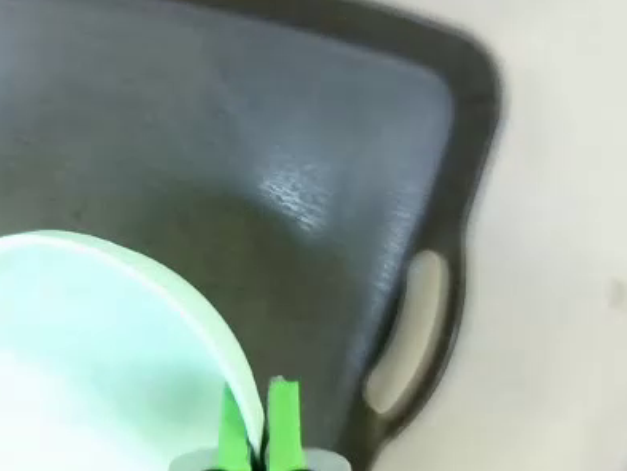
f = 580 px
| 3D dist the point at (136, 48) to the bowl near (67, 377) | 18.8 centimetres. |
| camera range to the point at (378, 422) | 27.6 centimetres. |
| closest to lens, the point at (449, 147) or the bowl near (67, 377) | The bowl near (67, 377). |
| estimated 3D distance, the point at (493, 235) to the point at (378, 422) | 10.9 centimetres. |
